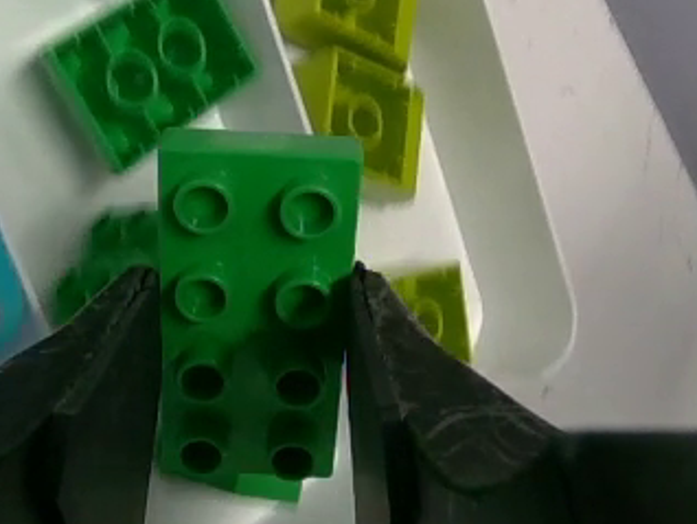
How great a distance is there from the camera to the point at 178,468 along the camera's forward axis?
5.90 inches

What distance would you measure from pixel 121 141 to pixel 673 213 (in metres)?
0.30

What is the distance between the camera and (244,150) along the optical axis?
0.13 metres

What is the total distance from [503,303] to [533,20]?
0.12 m

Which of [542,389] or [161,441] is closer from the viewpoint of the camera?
[161,441]

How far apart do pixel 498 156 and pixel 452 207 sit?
27 millimetres

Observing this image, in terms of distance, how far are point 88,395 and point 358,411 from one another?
4.1cm

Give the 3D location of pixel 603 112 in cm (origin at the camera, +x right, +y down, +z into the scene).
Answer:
(10.8, -6.3, 36.8)

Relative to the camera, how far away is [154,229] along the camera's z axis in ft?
0.60

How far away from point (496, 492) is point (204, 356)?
10.1 cm

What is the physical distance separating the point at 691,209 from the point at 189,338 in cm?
33.9

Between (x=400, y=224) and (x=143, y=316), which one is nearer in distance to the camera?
(x=143, y=316)

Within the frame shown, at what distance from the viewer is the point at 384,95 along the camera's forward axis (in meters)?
0.24

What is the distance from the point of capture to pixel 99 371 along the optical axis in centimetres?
9.6

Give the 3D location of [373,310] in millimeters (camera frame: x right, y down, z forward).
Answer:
(3, 6, 120)

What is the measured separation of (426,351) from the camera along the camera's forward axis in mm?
105

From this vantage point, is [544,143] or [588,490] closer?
[588,490]

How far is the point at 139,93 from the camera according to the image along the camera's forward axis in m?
0.18

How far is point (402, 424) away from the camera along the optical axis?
83mm

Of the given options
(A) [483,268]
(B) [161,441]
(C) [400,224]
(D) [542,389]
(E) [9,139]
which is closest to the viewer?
(B) [161,441]

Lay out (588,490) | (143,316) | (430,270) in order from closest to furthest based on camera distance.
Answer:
(588,490)
(143,316)
(430,270)

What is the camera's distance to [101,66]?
0.18 m

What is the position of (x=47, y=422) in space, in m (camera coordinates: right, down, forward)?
(-0.029, 0.015, 0.081)
